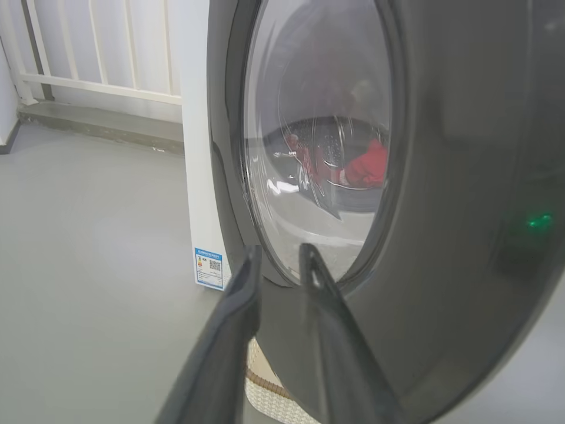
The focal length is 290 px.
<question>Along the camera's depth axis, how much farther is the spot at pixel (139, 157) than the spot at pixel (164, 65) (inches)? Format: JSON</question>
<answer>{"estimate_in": 6.7}</answer>
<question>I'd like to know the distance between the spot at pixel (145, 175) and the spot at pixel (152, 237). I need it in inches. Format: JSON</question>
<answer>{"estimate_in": 15.4}</answer>
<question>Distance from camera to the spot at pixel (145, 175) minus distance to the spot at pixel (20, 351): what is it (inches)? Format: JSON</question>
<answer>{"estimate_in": 24.2}</answer>
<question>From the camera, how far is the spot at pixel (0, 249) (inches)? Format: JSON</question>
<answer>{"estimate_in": 29.9}</answer>
